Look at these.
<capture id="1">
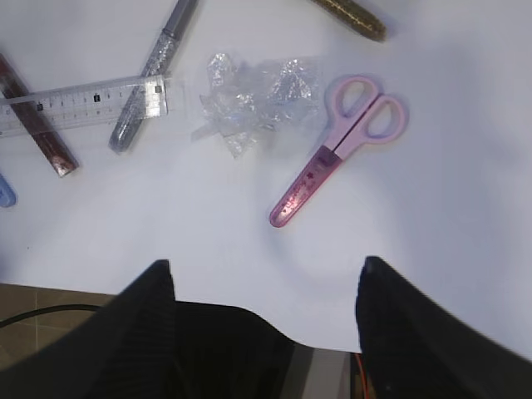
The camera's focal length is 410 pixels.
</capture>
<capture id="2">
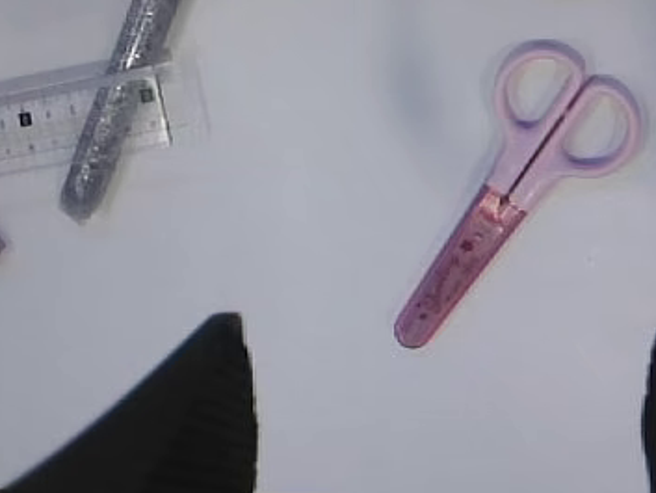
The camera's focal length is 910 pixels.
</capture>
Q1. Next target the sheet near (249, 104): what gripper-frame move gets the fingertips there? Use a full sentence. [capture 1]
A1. My fingers reach the sheet near (249, 104) once I move 0.7 centimeters to the left, 0.2 centimeters up and 20.0 centimeters forward.

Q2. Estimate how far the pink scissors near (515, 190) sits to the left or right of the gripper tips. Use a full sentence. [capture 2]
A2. To line the gripper up with the pink scissors near (515, 190), it needs to move 2.8 centimeters to the right.

